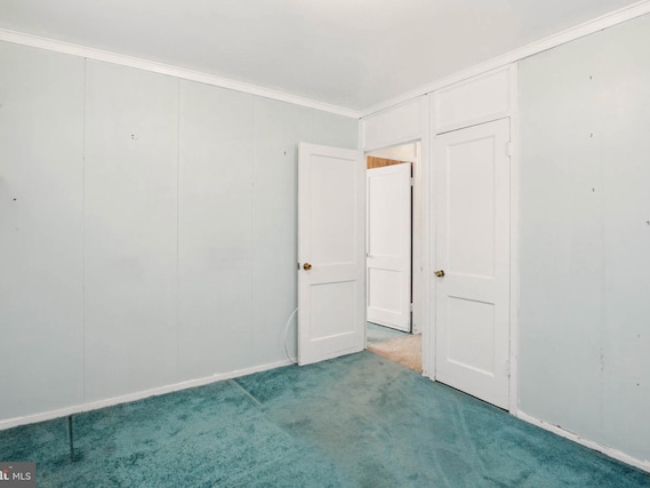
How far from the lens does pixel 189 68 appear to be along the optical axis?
2.95m

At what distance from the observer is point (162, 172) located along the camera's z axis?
2915 mm

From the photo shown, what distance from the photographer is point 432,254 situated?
3.22 m

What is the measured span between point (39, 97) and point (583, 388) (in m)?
3.98

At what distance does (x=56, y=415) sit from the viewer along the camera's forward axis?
2546 mm

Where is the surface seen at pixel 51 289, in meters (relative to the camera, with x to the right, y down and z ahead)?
(-1.87, 0.31, 2.54)

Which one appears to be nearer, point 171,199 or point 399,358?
point 171,199

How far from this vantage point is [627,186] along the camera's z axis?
214 centimetres

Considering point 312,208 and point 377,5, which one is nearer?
point 377,5

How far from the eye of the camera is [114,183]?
2739mm

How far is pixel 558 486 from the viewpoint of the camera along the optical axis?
6.24 ft

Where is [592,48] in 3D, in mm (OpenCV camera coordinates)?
(1618, -1183, 2273)

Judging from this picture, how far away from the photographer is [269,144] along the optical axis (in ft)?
11.3

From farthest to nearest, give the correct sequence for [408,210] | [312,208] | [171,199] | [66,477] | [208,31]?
[408,210], [312,208], [171,199], [208,31], [66,477]

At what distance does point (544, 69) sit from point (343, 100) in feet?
5.70

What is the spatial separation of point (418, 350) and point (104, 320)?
9.84 ft

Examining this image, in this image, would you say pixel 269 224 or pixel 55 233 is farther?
pixel 269 224

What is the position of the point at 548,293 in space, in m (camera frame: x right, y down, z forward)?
(1.48, 0.32, 2.48)

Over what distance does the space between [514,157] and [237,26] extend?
2062 mm

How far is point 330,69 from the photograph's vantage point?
9.69 feet

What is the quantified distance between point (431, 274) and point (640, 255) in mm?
1434

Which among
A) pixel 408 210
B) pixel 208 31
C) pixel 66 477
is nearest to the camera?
pixel 66 477

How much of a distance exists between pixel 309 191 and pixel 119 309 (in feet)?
6.11
